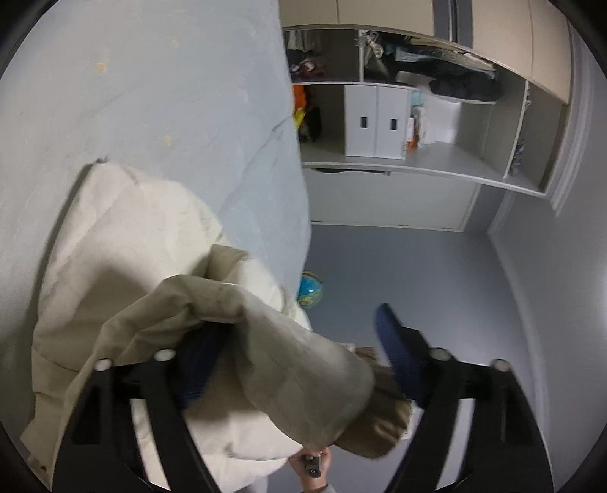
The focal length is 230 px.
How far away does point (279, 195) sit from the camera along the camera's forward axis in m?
0.638

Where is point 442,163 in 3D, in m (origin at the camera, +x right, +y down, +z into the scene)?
(0.971, -0.598, 1.336)

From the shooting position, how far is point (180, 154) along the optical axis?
21.8 centimetres

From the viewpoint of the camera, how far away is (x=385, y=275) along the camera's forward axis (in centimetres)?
203.9

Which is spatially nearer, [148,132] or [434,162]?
[148,132]

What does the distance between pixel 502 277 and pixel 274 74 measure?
8.880ft

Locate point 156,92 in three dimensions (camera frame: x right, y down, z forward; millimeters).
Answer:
(-146, -155, 156)

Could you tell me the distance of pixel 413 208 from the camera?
7.239ft

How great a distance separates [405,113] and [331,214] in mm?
1431

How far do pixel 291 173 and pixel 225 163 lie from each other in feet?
1.408

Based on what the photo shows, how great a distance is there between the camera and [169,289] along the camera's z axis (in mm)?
85

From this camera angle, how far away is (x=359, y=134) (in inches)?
50.51

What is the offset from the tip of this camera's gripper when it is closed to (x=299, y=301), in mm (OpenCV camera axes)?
(-25, 345, 1531)

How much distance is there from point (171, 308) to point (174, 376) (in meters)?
0.030

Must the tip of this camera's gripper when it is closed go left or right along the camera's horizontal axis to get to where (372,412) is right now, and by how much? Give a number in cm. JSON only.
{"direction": "right", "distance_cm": 2.8}

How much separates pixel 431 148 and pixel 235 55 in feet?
5.579

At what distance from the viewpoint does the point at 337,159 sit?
1396 millimetres

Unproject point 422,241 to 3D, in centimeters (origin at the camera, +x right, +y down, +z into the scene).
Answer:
(125.7, -7.6, 224.3)

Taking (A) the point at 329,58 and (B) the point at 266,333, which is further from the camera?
(A) the point at 329,58

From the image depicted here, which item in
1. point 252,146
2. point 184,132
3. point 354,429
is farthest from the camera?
point 252,146

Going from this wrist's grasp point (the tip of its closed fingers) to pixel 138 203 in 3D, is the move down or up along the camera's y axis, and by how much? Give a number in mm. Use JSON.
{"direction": "up", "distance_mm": 67}

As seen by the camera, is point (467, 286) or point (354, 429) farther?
point (467, 286)

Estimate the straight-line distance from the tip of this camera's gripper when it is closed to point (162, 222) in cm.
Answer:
13.1

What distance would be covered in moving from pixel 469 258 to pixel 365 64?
2.104 metres

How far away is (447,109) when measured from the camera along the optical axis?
4.479 ft

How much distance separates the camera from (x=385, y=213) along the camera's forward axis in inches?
91.87

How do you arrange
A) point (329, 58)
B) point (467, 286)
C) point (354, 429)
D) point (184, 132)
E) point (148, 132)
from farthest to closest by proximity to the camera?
1. point (467, 286)
2. point (329, 58)
3. point (184, 132)
4. point (148, 132)
5. point (354, 429)
